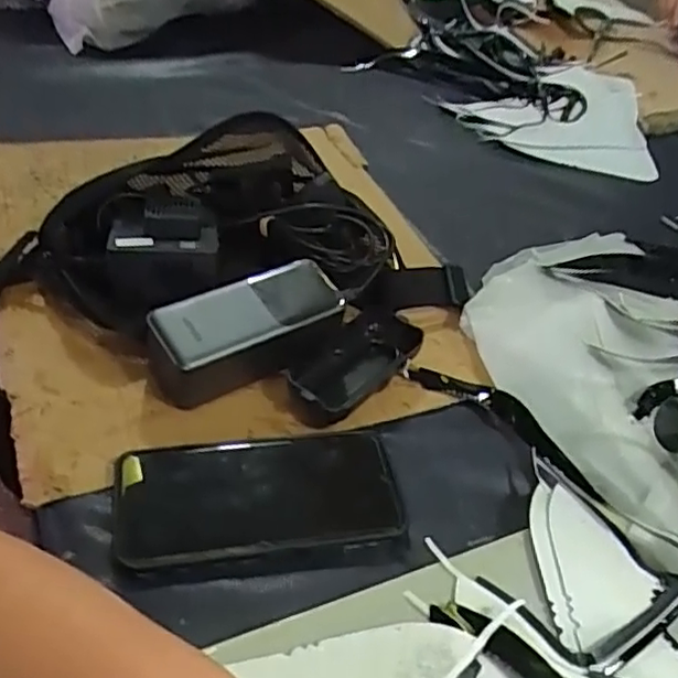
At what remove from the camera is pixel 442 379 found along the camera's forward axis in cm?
51.4

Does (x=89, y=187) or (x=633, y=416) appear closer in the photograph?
(x=633, y=416)

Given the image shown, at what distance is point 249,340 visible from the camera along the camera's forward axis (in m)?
0.451

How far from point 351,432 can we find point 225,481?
0.291ft

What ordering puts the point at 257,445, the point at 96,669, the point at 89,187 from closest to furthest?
1. the point at 96,669
2. the point at 257,445
3. the point at 89,187

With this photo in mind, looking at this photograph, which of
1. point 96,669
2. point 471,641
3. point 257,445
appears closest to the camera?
point 96,669

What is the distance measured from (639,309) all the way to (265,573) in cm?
38.7

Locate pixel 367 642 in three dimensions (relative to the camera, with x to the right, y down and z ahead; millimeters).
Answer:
(14, 147, 335)

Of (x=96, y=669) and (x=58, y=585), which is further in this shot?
(x=58, y=585)

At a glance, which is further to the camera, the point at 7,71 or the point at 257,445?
the point at 7,71

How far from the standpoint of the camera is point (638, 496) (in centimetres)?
43.8

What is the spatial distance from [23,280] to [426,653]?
0.403 metres

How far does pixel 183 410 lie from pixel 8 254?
0.217 meters

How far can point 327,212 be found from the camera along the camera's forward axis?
22.17 inches

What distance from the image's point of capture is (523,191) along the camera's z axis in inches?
29.29

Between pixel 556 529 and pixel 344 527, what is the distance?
0.400 feet

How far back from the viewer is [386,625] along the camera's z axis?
34.2cm

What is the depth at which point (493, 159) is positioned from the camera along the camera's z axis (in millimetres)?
790

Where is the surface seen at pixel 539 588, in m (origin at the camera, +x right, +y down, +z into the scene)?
(0.109, 0.135, 0.372)

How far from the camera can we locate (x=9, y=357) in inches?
18.98

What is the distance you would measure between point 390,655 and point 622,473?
0.214 m

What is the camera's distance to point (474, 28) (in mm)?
952

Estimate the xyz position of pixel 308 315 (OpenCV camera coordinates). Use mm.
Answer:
(-21, -16, 471)
